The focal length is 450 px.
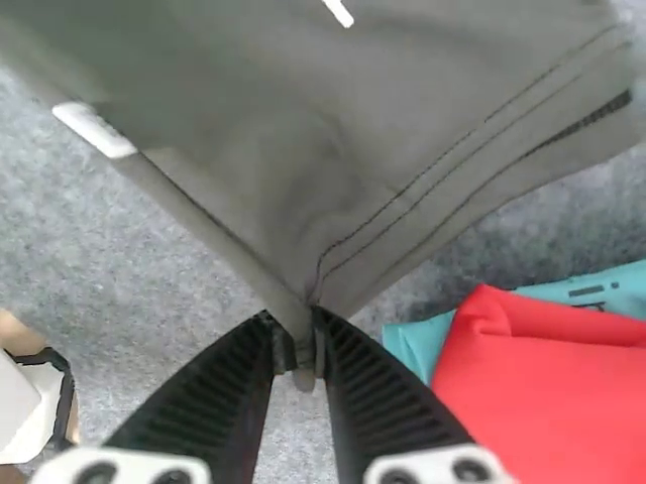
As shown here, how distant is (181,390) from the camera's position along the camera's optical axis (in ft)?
0.30

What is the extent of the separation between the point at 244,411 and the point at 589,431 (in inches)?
4.52

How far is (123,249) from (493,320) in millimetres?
152

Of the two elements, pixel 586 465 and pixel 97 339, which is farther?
pixel 97 339

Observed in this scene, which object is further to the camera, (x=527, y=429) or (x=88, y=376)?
(x=88, y=376)

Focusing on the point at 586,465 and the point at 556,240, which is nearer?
the point at 586,465

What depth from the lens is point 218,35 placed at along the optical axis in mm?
149

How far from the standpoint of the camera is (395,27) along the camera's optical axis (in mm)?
146

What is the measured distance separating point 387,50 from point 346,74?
15 millimetres

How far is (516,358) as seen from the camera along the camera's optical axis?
0.469 feet

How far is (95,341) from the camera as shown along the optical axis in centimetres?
21.8

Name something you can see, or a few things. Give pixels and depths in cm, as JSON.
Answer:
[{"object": "teal shirt", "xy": [424, 338], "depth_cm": 16.0}]

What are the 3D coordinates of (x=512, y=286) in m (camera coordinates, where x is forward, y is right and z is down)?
(0.200, 0.079, 0.020)

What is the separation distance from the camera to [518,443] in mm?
147

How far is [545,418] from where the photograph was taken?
0.472ft

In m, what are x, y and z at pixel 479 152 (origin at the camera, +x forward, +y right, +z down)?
(0.161, 0.052, -0.032)

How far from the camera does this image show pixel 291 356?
12.2 centimetres
